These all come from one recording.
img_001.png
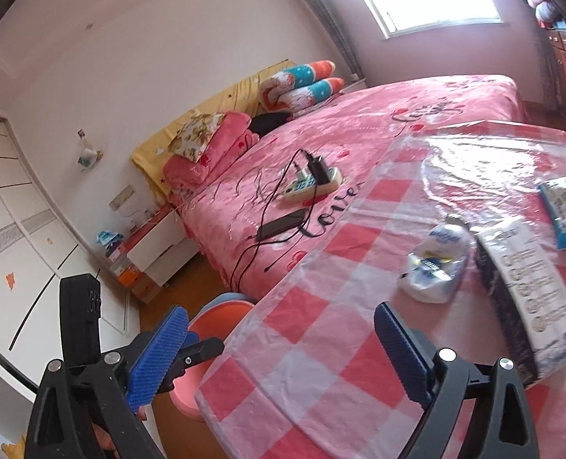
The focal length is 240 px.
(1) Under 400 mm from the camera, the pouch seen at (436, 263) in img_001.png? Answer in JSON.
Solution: {"result": true}
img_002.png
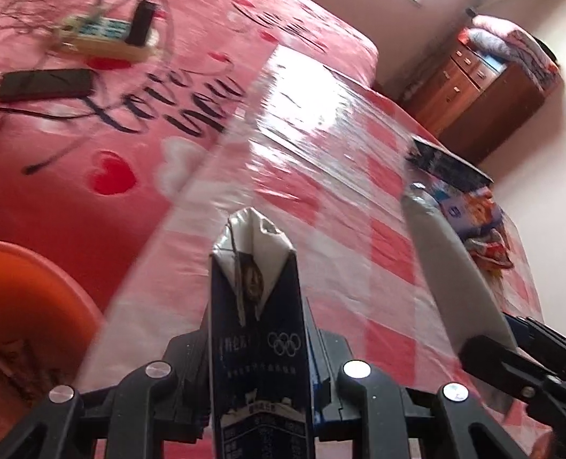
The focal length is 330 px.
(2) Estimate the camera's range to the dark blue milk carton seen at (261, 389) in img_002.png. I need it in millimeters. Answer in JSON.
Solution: {"result_mm": 72}
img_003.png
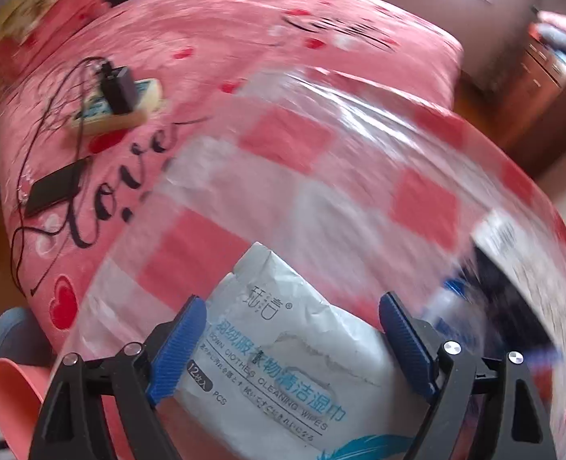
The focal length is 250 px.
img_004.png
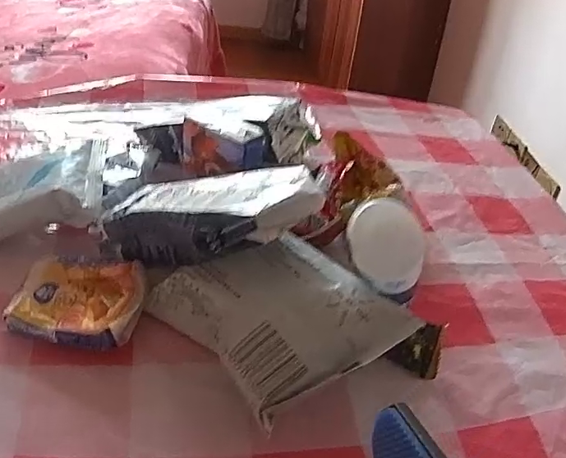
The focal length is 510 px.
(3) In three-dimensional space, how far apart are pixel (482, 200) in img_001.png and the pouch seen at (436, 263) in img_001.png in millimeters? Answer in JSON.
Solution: {"result_mm": 123}
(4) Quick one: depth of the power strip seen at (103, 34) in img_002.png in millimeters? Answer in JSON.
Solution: {"result_mm": 389}
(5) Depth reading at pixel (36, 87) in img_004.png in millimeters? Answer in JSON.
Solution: {"result_mm": 720}
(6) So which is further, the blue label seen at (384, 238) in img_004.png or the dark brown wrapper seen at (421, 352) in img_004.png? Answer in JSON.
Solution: {"result": "dark brown wrapper"}
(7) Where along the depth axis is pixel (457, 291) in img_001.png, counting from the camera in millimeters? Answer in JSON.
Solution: {"result_mm": 160}
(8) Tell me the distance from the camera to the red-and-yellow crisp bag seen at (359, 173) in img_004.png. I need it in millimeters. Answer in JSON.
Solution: {"result_mm": 373}
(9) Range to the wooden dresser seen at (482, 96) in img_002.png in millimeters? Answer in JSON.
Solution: {"result_mm": 1351}
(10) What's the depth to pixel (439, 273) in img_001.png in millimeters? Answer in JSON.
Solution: {"result_mm": 164}
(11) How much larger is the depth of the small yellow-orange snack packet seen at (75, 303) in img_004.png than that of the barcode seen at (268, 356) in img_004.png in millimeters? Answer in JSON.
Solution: {"result_mm": 34}
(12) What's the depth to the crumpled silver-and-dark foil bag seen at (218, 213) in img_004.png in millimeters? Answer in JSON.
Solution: {"result_mm": 239}
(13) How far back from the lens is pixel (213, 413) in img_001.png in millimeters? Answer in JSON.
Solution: {"result_mm": 179}
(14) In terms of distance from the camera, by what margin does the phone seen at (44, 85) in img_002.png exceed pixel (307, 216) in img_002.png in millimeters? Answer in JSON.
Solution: {"result_mm": 46}
